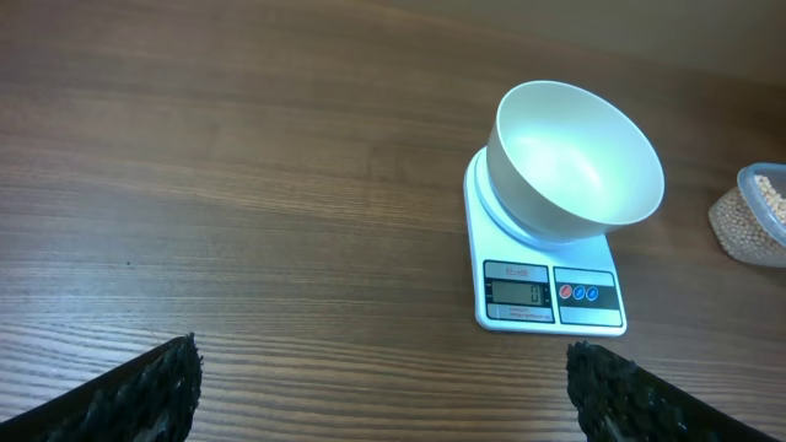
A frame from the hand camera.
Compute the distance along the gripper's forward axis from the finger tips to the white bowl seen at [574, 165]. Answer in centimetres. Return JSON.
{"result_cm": 34.3}

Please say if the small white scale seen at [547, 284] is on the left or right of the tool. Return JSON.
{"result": "right"}

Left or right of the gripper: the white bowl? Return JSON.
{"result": "right"}

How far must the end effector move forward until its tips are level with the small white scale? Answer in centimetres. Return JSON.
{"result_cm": 24.2}

